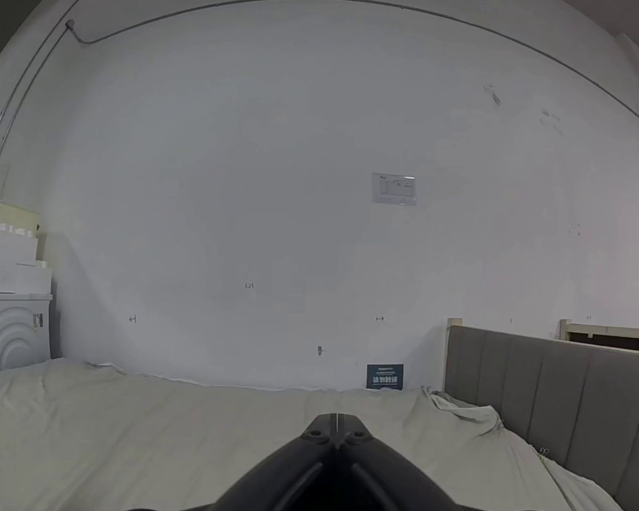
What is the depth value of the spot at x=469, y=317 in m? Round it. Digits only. 1.3
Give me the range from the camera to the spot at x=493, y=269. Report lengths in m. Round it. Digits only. 1.3
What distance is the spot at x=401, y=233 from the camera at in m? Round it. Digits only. 1.3
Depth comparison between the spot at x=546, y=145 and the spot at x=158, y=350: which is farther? spot at x=546, y=145
